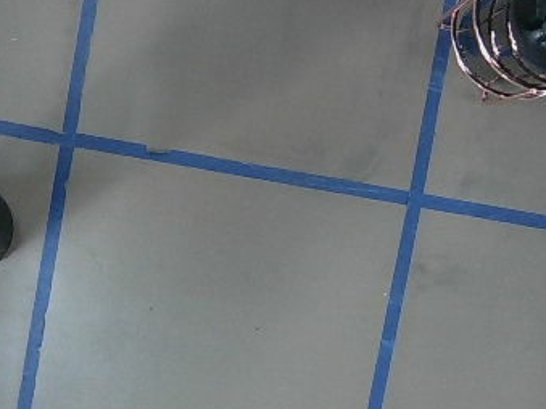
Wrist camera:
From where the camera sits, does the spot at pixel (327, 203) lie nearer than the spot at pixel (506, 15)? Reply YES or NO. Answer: NO.
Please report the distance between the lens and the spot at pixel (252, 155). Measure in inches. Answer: 20.3 in.
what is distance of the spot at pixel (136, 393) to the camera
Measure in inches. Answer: 20.9 in.
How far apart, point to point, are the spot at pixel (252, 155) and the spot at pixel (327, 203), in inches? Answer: 2.5 in.
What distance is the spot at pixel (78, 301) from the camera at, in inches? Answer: 20.8 in.
